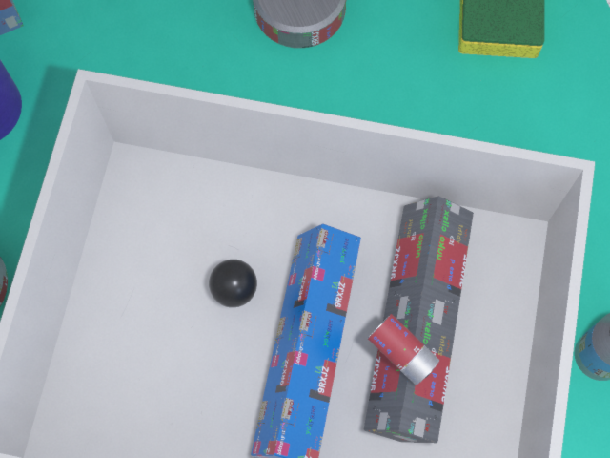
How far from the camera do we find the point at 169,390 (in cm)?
80.3

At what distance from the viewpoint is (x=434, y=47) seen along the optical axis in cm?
90.6

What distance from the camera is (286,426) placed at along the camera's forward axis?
73.9cm

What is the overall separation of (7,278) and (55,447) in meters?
0.149

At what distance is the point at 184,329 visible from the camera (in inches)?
32.26

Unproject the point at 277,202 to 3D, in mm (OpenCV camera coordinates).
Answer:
(-23, -23, 855)

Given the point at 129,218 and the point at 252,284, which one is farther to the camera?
the point at 129,218

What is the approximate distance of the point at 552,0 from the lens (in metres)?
0.921

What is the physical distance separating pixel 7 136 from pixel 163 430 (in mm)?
300

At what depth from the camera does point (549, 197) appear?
2.616ft

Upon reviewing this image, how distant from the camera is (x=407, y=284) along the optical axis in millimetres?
787

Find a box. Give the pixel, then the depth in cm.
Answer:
(424, 315), 76.6 cm

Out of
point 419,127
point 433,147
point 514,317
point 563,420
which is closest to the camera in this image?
point 563,420

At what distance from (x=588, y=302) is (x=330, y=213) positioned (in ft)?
0.752

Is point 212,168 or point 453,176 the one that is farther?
point 212,168

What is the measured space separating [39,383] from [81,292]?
0.084 m

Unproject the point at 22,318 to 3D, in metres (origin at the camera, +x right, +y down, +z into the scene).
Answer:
(-0.206, 0.065, 0.723)

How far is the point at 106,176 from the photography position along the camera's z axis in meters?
0.864
